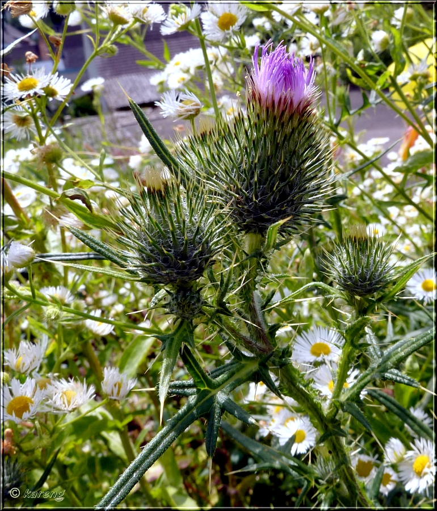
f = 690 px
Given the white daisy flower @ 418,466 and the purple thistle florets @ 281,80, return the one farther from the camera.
the white daisy flower
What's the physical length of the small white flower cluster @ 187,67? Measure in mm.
around 33mm
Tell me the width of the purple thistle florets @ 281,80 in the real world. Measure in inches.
around 0.7in
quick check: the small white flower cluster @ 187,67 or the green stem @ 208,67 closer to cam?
the green stem
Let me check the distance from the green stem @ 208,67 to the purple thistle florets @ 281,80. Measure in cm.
around 7.1cm
